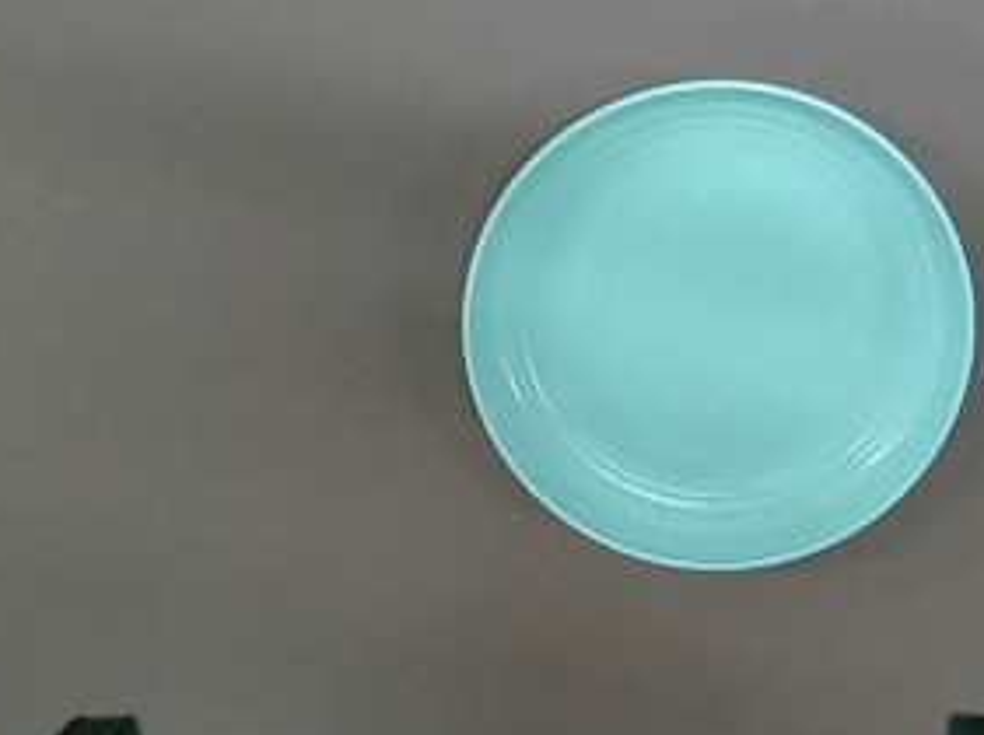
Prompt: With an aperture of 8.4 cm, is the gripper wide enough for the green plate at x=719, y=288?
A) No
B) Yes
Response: A)

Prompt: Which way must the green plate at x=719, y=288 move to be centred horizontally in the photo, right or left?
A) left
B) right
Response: A)

